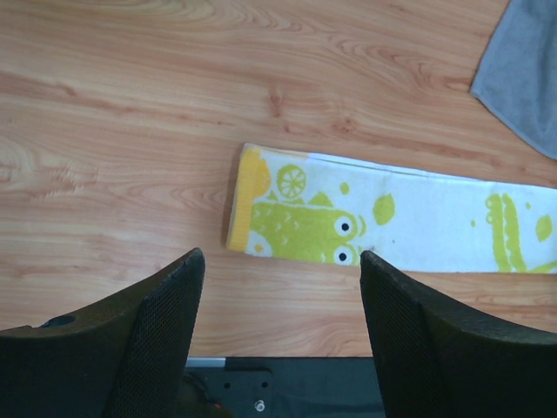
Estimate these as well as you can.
[INFO] viewer distance to point column 224, row 399: 354 mm
[INFO] nearer to lens (point column 426, row 102 / point column 127, row 334): point column 127, row 334
[INFO] point column 227, row 74 distance to camera: 374 mm
[INFO] point column 254, row 63 depth (from camera): 383 mm
[INFO] lens-to-point column 184, row 130 distance: 360 mm
[INFO] point column 112, row 168 z-depth: 340 mm
